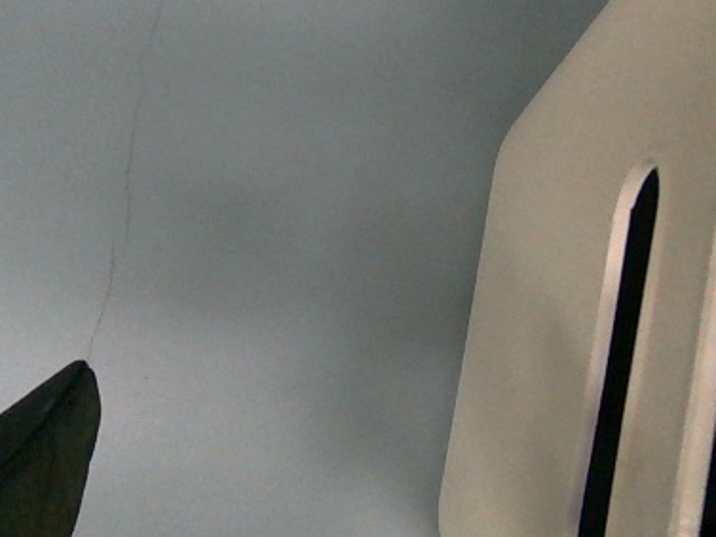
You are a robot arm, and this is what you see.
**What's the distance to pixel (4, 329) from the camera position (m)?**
0.315 m

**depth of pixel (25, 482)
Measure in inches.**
3.1 in

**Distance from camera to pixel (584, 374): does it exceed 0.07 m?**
Yes

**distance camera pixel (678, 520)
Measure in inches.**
3.5 in

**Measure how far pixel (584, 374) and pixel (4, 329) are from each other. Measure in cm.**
25.4 cm

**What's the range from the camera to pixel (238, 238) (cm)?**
32.0 cm

